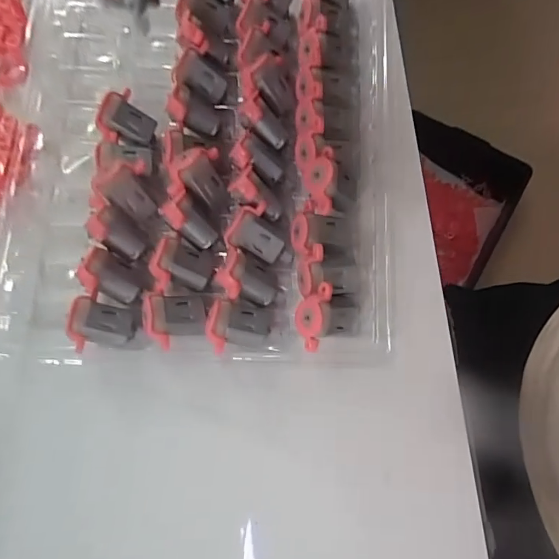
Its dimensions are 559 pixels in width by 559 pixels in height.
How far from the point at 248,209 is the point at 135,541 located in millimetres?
174

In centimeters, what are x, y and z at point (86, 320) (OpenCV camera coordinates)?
(-8.9, 2.3, 21.9)

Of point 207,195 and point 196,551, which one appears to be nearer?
point 196,551

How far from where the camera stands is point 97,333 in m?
0.220

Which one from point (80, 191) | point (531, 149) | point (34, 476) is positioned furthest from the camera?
point (531, 149)

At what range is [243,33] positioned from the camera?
11.18 inches

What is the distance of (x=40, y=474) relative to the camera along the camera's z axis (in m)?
0.227

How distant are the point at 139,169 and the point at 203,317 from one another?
8.2 centimetres

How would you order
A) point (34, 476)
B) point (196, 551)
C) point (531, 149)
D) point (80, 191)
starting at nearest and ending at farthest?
point (196, 551) < point (34, 476) < point (80, 191) < point (531, 149)

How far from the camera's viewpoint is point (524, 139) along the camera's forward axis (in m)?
1.007

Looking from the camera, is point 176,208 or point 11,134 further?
point 11,134

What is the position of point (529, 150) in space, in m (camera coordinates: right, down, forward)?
(0.589, -0.289, 1.020)

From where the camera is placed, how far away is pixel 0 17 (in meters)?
0.321

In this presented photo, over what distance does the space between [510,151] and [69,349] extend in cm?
110.8

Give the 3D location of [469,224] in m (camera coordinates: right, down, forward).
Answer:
(0.487, -0.129, 1.091)

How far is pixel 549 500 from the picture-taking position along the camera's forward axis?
0.300 m

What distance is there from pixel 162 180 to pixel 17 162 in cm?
8.0

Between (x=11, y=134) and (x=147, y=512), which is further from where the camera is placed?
(x=11, y=134)

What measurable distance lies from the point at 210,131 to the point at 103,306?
0.113 m

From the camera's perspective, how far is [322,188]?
22.5cm

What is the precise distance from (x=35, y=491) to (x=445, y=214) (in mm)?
1078

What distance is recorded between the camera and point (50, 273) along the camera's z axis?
0.254 m

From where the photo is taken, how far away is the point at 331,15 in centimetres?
28.2
